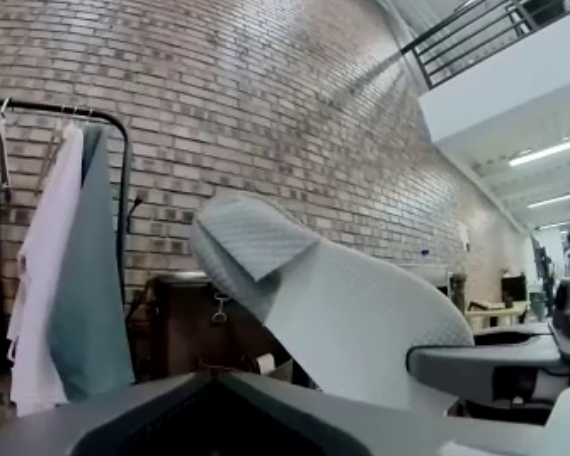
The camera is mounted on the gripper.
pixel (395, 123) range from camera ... 235 cm
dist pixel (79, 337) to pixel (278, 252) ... 33 cm
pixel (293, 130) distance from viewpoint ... 140 cm
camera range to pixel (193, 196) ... 95 cm
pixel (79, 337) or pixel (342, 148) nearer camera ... Pixel (79, 337)
